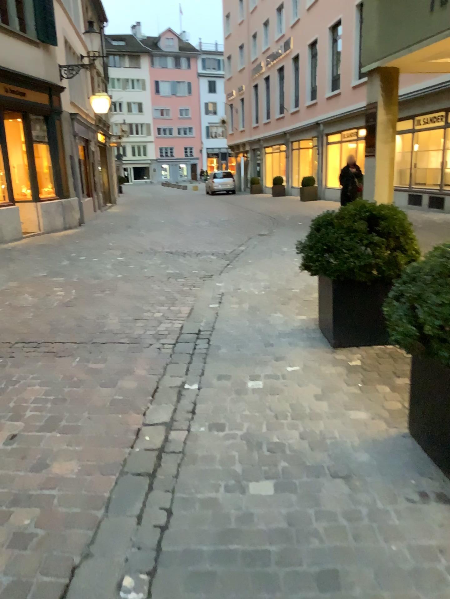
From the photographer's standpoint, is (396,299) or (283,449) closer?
(396,299)

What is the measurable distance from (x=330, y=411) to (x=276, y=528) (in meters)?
0.95

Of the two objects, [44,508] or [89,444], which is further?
[89,444]

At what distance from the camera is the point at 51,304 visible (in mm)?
4934

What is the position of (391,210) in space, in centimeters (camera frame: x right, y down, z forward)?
(119, -59, 352)

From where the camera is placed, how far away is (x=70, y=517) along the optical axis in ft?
6.19

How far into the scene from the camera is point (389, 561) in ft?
5.32

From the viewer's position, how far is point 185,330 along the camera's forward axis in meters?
4.09

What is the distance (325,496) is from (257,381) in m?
1.15

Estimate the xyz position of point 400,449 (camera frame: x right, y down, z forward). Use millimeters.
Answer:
(806, 714, 2258)

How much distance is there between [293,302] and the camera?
4.78 meters

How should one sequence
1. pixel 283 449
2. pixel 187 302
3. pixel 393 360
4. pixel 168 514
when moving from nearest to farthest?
pixel 168 514 < pixel 283 449 < pixel 393 360 < pixel 187 302

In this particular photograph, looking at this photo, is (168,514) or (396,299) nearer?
(168,514)

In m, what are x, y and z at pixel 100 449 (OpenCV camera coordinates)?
(-0.59, 0.74, 2.36)

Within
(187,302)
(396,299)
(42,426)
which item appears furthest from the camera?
(187,302)

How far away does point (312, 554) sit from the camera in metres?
1.67

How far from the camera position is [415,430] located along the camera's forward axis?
2186 millimetres

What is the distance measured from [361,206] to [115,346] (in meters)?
2.10

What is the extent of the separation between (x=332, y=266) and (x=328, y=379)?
30.5 inches

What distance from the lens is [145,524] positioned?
1.87 m

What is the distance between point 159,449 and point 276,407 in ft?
2.32

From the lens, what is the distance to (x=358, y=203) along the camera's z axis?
3.63 m

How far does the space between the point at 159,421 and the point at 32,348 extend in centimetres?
155
